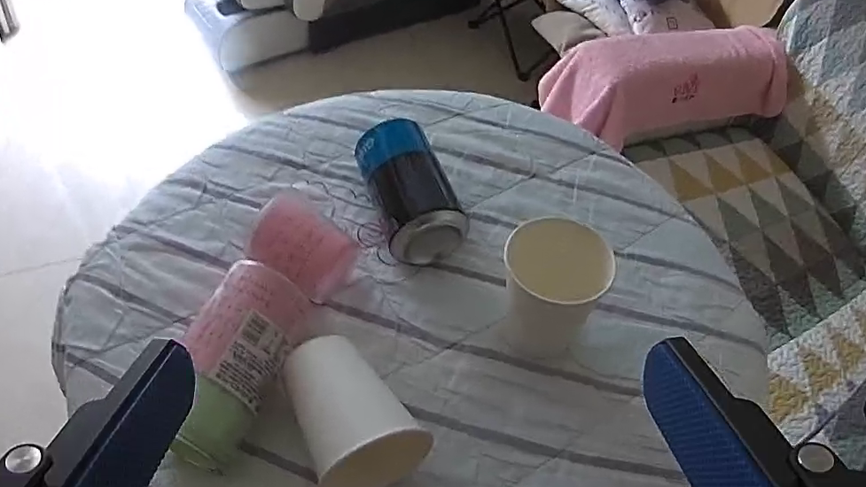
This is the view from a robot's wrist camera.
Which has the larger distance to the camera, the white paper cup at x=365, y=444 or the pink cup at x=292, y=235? the pink cup
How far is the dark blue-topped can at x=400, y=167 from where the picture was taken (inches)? 17.2 inches
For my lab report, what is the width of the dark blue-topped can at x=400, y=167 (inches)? 2.4 inches
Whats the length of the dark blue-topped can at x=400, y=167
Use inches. 4.9 inches
